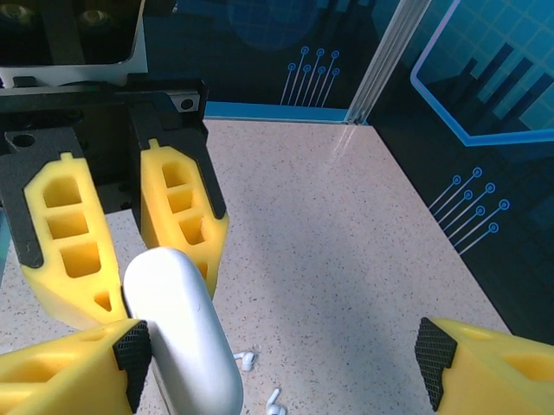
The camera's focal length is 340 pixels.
<question>I'd like the distance from the camera to the earbuds seen at <244, 356>. (Unit: inches)</question>
<answer>Around 16.0 inches.</answer>
<question>I'd like the distance from the camera to the point at <280, 87>. (Unit: inches)</question>
<answer>Around 30.3 inches.</answer>
<question>I'd like the distance from the camera to the point at <371, 216>. (Unit: inches)</question>
<answer>Around 24.9 inches.</answer>
<question>I'd like the distance from the camera to the point at <535, 277>. (Unit: inches)</question>
<answer>Around 20.1 inches.</answer>
